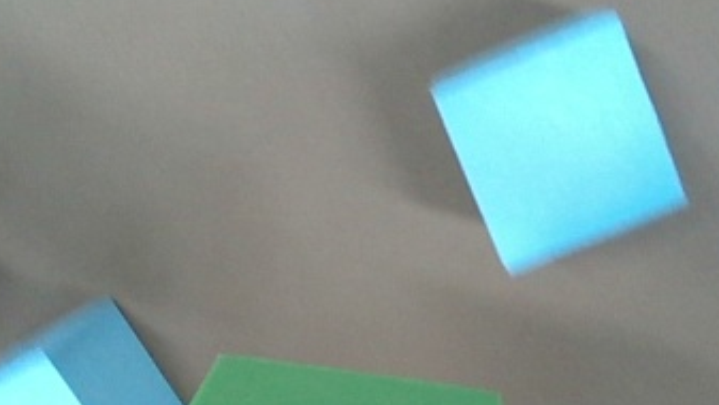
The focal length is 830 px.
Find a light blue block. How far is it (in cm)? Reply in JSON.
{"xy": [553, 126], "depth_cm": 25.2}
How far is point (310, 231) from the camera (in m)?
0.327
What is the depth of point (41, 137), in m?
0.324
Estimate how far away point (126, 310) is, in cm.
34.2
